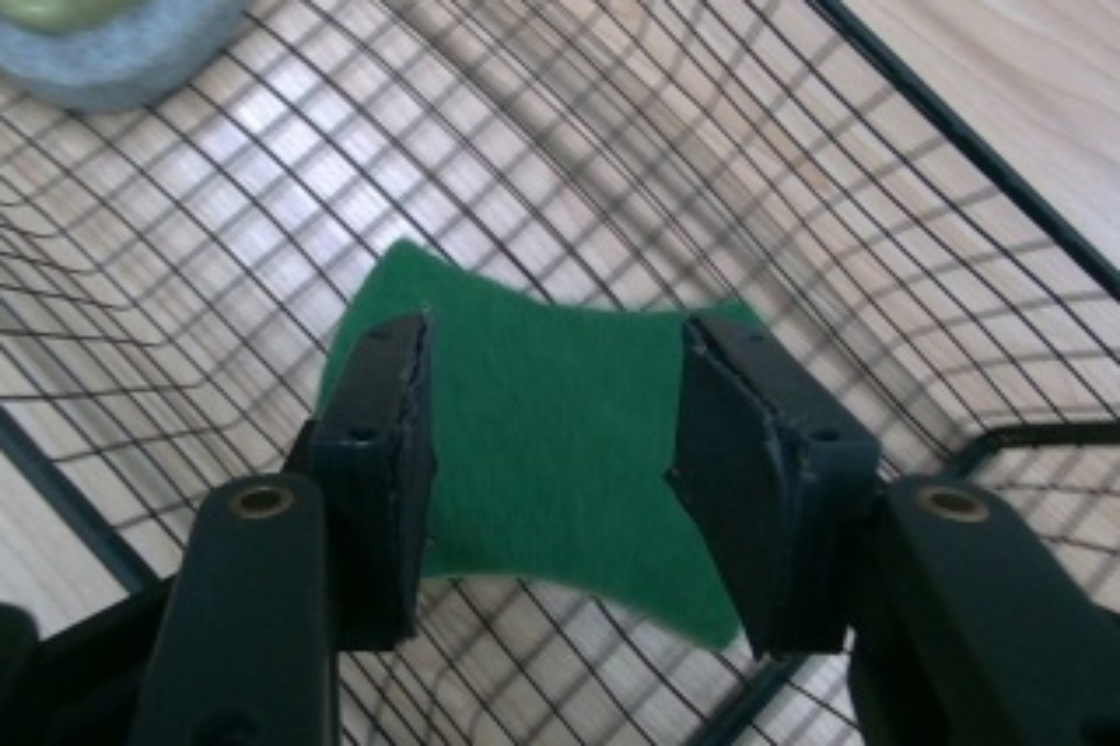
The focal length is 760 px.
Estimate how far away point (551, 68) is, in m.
0.205
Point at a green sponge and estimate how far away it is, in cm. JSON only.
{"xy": [558, 509], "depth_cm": 16.3}
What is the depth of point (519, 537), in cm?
16.2
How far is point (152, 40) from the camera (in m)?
0.183
